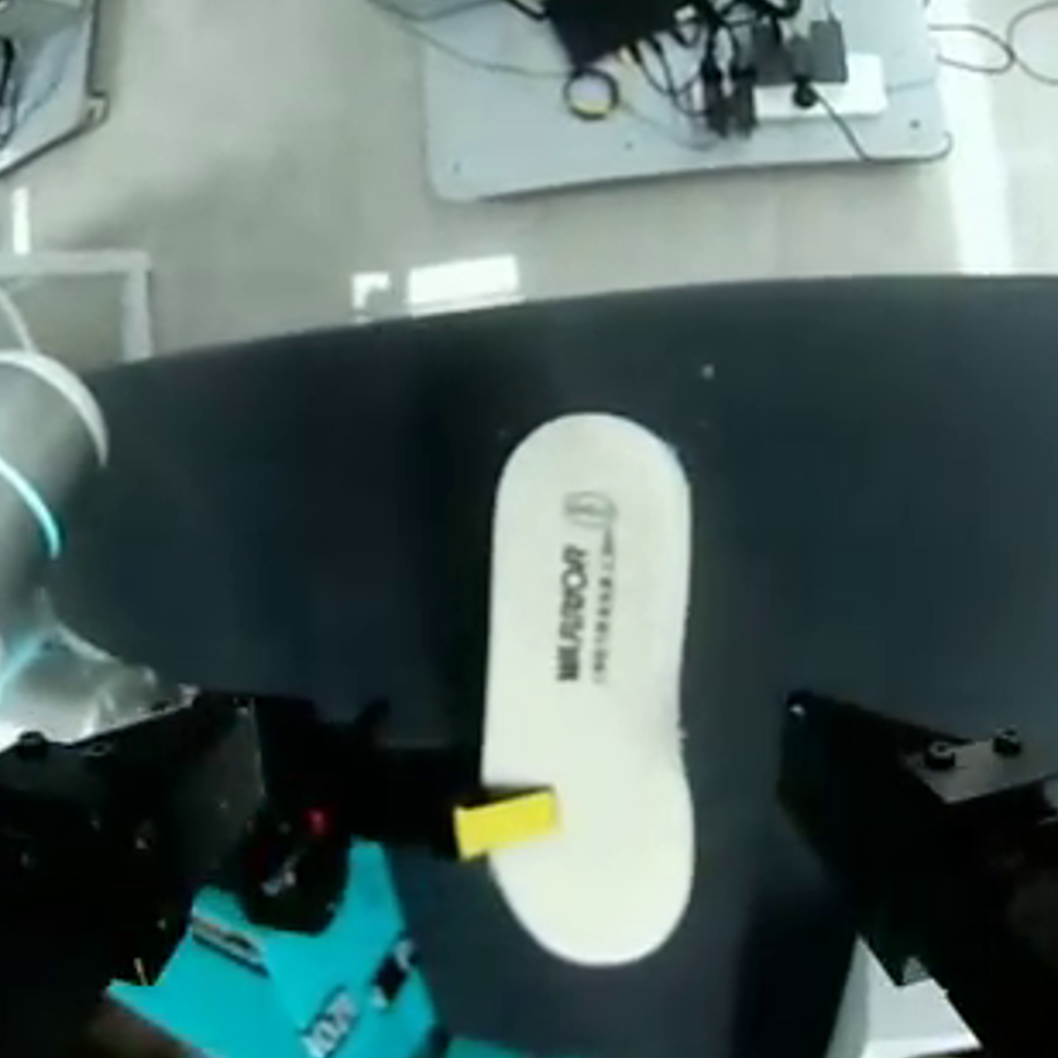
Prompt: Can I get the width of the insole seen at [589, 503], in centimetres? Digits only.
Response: 6.8

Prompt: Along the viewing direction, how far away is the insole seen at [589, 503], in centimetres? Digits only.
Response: 23.6

